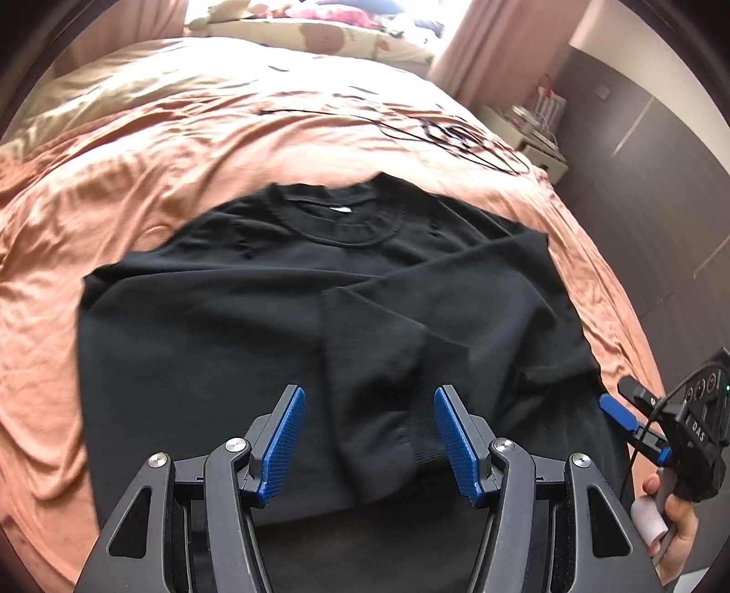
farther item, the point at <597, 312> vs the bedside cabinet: the bedside cabinet
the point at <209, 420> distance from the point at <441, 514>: 18.2 centimeters
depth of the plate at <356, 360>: not visible
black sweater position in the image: <219, 337>
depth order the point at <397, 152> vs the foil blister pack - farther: foil blister pack not visible
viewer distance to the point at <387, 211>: 31.2 centimeters
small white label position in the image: <341, 209>
